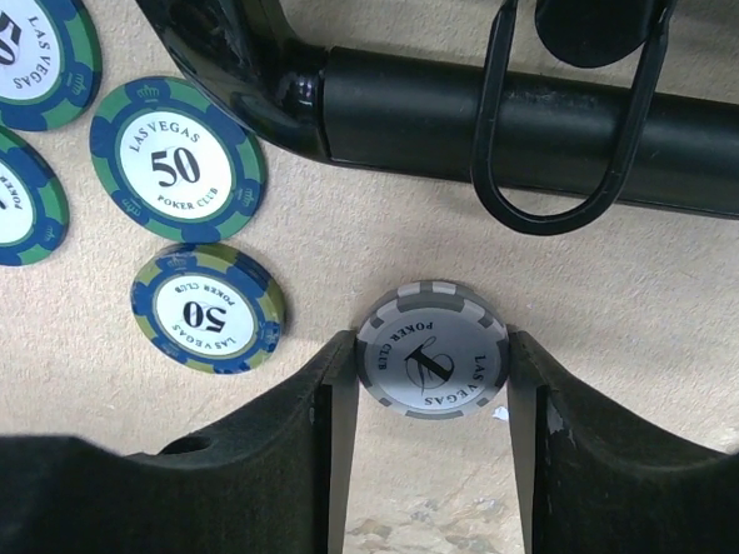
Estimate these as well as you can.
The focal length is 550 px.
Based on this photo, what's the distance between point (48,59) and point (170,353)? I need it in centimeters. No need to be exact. 8
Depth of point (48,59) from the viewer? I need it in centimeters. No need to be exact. 12
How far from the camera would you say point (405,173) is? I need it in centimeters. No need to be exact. 11
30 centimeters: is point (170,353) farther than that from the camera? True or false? false
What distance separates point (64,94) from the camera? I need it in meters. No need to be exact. 0.13
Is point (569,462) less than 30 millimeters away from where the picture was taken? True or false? false
